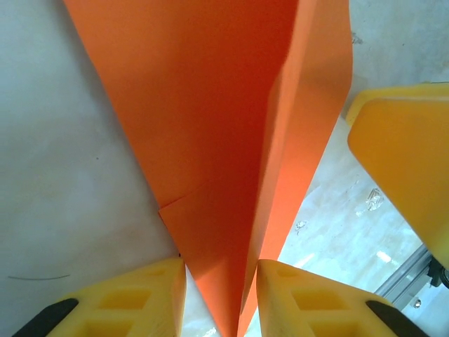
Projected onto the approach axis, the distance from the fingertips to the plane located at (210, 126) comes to 0.7 centimeters.
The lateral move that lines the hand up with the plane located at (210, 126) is 0.3 centimeters to the left.
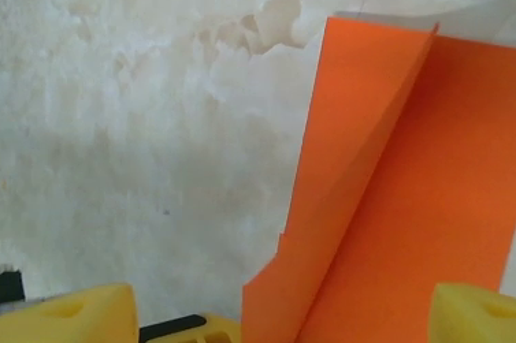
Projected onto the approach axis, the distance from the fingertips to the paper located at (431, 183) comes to 8.9 centimeters.
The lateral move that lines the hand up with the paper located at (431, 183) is 5.3 centimeters to the right.
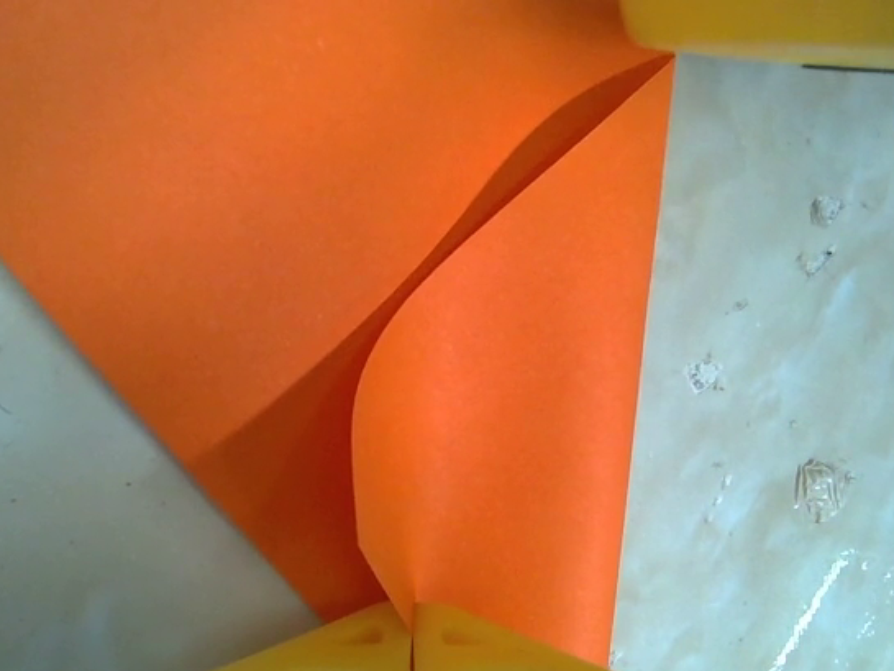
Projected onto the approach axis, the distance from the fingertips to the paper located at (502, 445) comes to 1.6 centimeters.
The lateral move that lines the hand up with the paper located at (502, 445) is 1.3 centimeters to the right.
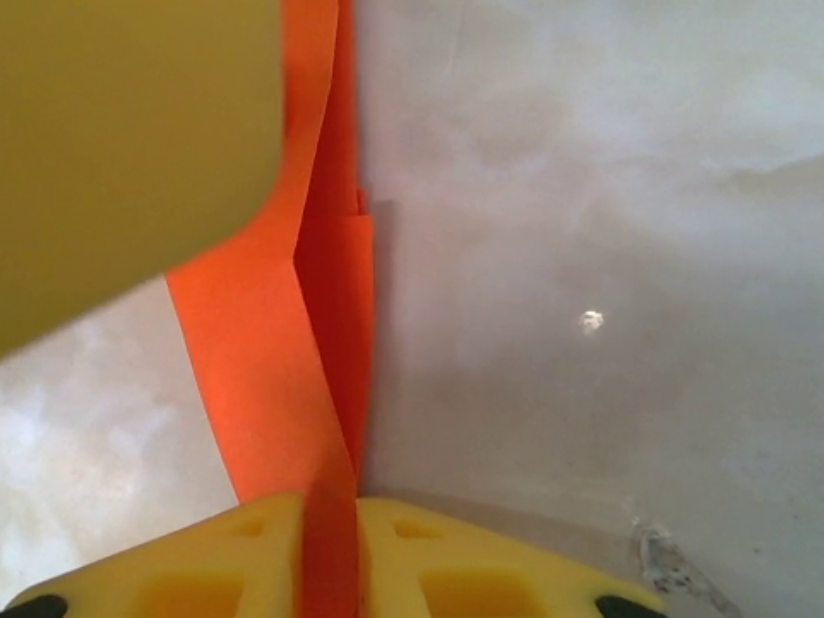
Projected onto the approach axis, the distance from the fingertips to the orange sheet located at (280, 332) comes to 1.8 centimeters.
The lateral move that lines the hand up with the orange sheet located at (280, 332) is 0.8 centimeters to the left.
